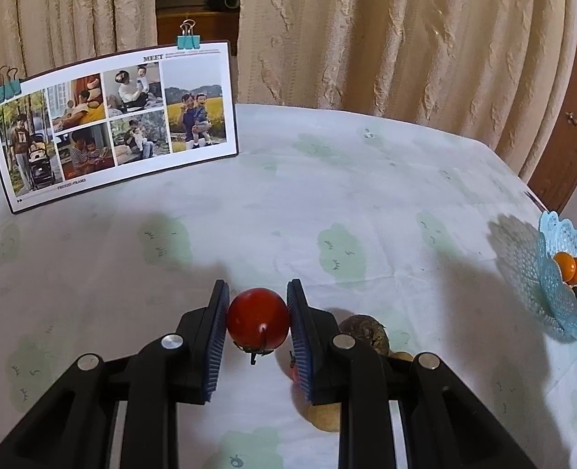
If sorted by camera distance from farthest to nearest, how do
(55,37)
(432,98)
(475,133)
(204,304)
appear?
1. (475,133)
2. (432,98)
3. (55,37)
4. (204,304)

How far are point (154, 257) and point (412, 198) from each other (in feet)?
0.958

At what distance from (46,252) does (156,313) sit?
133 mm

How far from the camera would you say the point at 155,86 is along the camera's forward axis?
0.245m

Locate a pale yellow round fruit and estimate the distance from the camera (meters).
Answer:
[325, 415], 0.131 meters

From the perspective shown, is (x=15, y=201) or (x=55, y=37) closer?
(x=15, y=201)

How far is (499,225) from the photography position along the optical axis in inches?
12.51

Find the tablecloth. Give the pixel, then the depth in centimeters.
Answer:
(306, 207), 28.2 centimeters

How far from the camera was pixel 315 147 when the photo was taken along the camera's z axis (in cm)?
37.0

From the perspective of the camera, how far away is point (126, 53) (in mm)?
210

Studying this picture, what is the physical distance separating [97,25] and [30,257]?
1.533 feet

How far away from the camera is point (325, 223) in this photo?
26.9 cm

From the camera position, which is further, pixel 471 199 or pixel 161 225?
pixel 471 199

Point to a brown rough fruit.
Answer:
(366, 330)

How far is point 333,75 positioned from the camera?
51.9 cm

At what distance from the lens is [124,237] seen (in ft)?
0.718

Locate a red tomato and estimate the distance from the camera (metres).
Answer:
[258,316], 0.109 metres

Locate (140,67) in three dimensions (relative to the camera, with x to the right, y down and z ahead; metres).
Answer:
(-0.150, -0.173, 0.226)

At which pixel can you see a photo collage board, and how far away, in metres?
(114,121), 0.237 metres

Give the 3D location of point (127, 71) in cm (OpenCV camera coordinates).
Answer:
(-16.3, -16.7, 22.0)

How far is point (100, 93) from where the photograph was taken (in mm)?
215

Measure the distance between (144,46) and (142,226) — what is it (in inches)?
17.78
